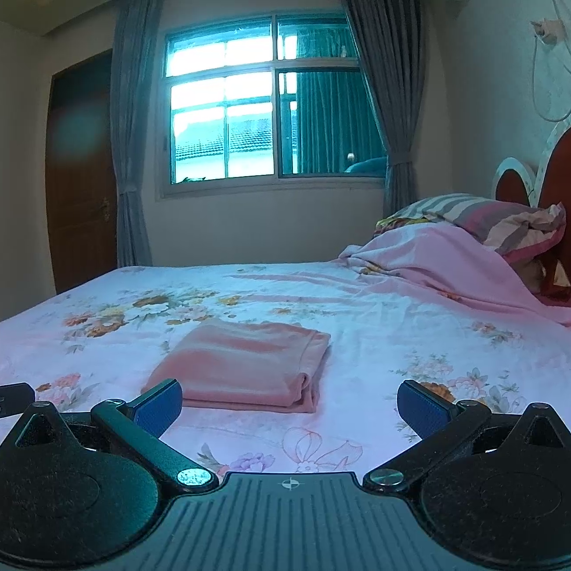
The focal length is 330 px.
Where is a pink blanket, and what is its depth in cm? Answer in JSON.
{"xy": [225, 365], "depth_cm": 49.4}
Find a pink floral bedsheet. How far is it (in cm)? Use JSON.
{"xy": [92, 344], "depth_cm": 64.8}
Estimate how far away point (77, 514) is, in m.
0.04
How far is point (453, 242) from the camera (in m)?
0.87
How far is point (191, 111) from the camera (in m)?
2.08
